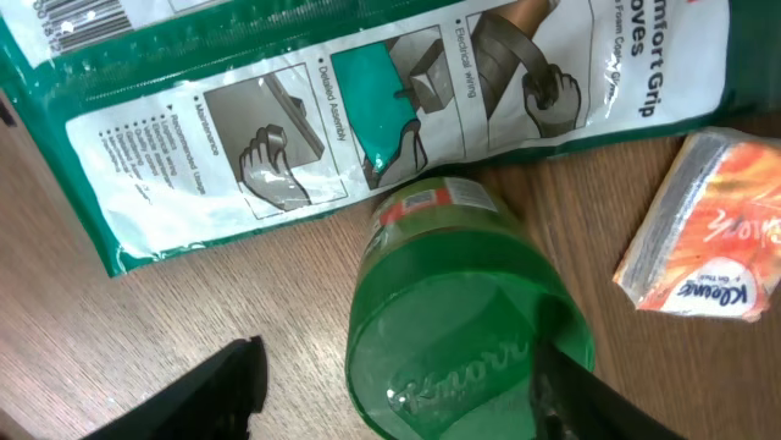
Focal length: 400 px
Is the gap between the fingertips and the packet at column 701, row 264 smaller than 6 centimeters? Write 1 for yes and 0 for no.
0
